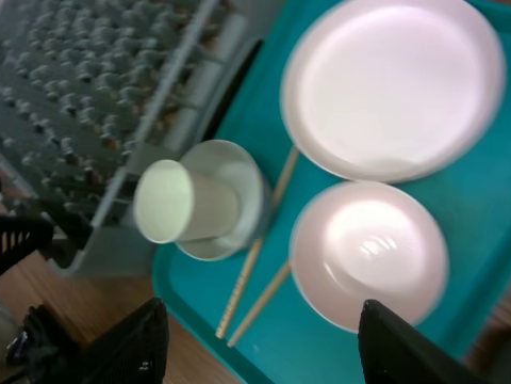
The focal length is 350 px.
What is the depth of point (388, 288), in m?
0.293
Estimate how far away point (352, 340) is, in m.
0.314
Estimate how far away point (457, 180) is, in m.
0.294
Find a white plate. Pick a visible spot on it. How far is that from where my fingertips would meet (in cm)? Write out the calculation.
Where the fingertips would meet: at (261, 317), depth ≈ 9.5 cm
White plate: at (396, 74), depth ≈ 32.1 cm
Ahead = object depth − fingertip depth = 32.1 − 9.5 = 22.6 cm
Right of the fingertips ≈ 12.6 cm
Down from the fingertips ≈ -14.3 cm
Distance = √(ahead² + right² + down²) = √(22.6² + 12.6² + (-14.3)²) = 29.6 cm
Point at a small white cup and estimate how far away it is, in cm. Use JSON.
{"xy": [185, 206], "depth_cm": 30.4}
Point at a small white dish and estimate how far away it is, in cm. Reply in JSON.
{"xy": [216, 159], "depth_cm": 36.2}
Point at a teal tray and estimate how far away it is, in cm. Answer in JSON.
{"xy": [493, 197], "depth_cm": 28.1}
